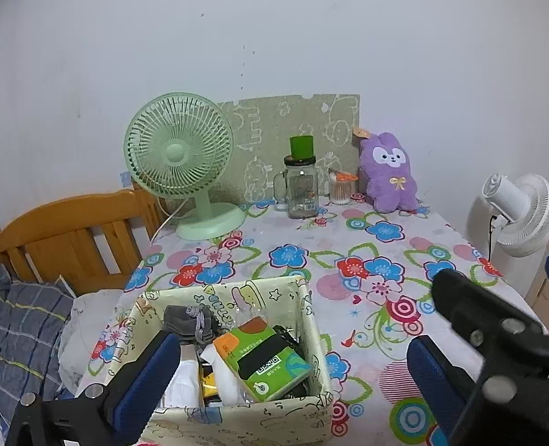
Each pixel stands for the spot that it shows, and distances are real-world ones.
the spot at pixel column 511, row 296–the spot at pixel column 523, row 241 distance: 42 cm
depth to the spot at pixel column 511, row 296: 32 cm
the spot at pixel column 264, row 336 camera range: 23 cm
